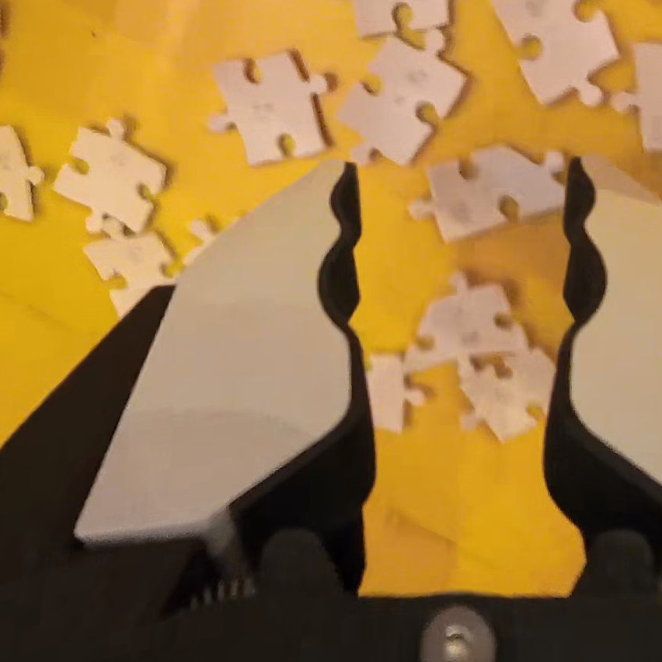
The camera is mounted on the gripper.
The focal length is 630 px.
**Question:** How much distance separates the camera from pixel (282,550) in m?
**Answer:** 0.066

**Question:** How much distance separates the camera from pixel (175,113) in m?
**Answer:** 0.187

**Question:** How much distance separates the camera from pixel (214,116) in m?
**Answer:** 0.181

**Question:** How much distance separates the camera from pixel (472,29) in m?
**Answer:** 0.148

